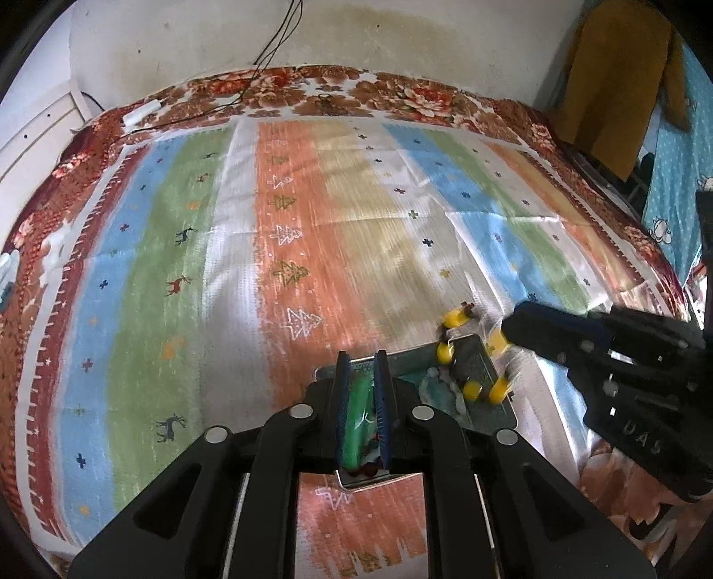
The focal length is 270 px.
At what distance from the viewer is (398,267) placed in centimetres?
33.9

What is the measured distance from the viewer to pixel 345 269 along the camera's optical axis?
1.073 feet

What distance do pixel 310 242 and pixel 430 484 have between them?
32.3 centimetres

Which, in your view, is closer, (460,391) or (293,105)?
(460,391)

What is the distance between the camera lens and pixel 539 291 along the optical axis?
0.36 metres

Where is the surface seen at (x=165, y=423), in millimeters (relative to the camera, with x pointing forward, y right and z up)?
(181, -178, -117)

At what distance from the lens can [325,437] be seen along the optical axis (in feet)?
0.23

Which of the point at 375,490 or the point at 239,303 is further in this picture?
the point at 239,303

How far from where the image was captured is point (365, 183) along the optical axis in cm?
43.5

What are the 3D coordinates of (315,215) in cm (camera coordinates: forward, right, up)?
(37.5, -6.5, 11.2)

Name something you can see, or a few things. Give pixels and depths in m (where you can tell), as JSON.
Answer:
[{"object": "floral blanket", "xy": [357, 94], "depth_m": 0.711}, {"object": "metal tin box", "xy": [499, 414]}, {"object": "green bangle", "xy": [357, 423]}, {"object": "brown coat", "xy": [620, 80]}, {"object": "white power strip", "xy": [141, 114]}, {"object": "striped bedspread", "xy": [312, 223], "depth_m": 0.365}]

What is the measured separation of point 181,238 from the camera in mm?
308

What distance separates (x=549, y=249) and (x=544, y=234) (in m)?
0.05

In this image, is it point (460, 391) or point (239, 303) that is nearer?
point (460, 391)

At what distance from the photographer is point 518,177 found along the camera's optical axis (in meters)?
0.61

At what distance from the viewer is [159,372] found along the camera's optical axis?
0.21m

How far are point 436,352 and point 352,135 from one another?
532mm

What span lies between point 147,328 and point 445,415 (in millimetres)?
303
